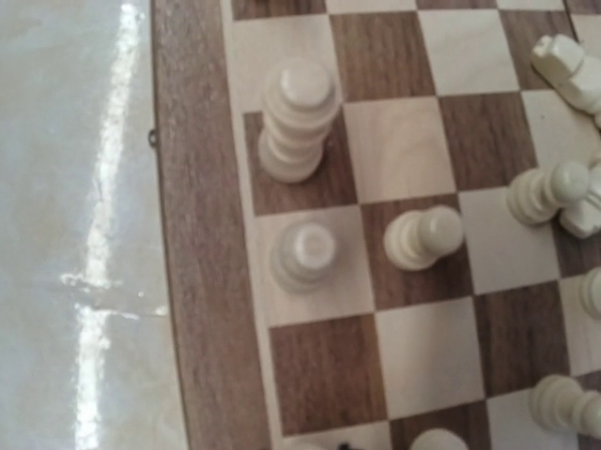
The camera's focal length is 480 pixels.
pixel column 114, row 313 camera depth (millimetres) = 149
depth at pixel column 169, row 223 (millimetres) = 130
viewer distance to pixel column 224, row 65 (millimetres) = 138
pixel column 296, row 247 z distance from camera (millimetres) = 91
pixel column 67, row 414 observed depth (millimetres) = 143
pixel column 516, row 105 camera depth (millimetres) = 143
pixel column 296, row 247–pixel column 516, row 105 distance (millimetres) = 98
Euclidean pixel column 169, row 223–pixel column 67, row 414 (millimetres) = 76
